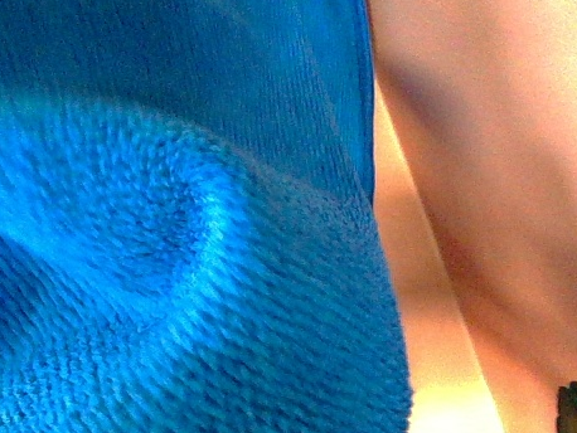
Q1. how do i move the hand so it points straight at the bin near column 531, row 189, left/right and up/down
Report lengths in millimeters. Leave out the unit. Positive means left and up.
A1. [-32, 34]

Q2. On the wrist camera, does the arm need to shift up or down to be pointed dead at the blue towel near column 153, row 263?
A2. up

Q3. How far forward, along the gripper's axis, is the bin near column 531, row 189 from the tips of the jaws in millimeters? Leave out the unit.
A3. 26

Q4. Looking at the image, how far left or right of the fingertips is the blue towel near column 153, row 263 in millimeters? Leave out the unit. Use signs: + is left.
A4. 36

